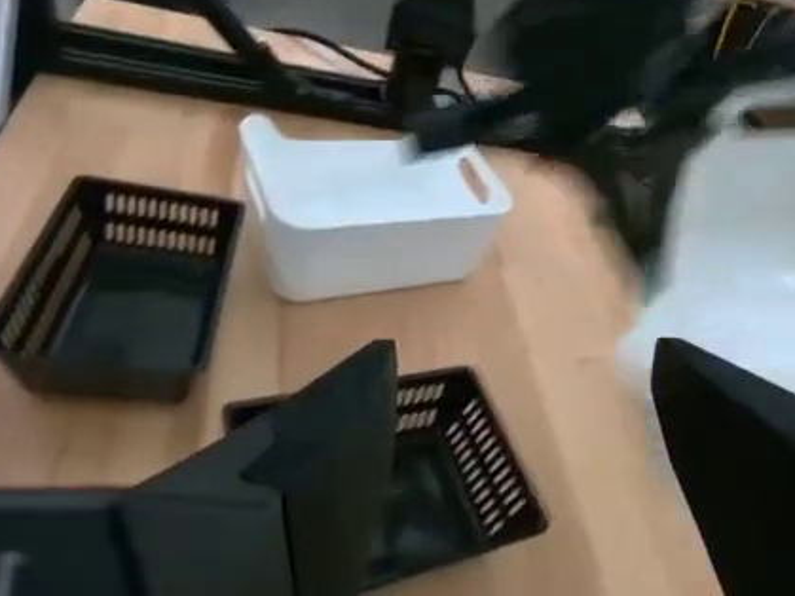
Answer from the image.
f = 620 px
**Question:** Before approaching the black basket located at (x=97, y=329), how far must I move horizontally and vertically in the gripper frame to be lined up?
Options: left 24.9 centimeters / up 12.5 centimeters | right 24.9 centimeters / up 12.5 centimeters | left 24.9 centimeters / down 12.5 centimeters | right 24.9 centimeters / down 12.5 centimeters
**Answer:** left 24.9 centimeters / down 12.5 centimeters

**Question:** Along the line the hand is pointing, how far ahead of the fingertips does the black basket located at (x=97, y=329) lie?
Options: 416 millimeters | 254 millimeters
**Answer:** 254 millimeters

